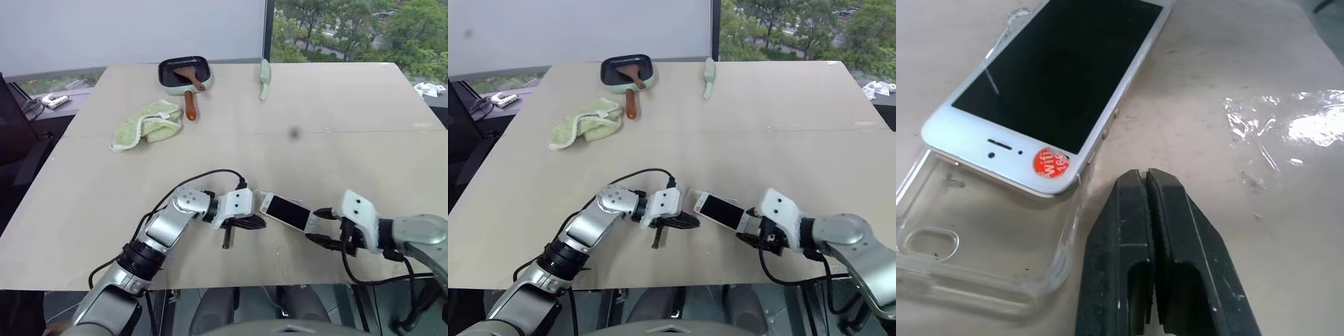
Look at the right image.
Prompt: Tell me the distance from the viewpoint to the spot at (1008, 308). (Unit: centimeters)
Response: 8.2 centimeters or so.

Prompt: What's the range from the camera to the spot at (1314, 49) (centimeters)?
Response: Depth: 15.0 centimeters.

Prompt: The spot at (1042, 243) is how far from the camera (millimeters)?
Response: The spot at (1042, 243) sits about 94 millimeters away.

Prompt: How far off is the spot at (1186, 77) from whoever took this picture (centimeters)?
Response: Around 13.4 centimeters.

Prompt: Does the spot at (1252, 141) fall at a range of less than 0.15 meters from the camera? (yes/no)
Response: Yes

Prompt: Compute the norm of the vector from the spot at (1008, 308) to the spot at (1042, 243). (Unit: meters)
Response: About 0.022 meters, straight-line.

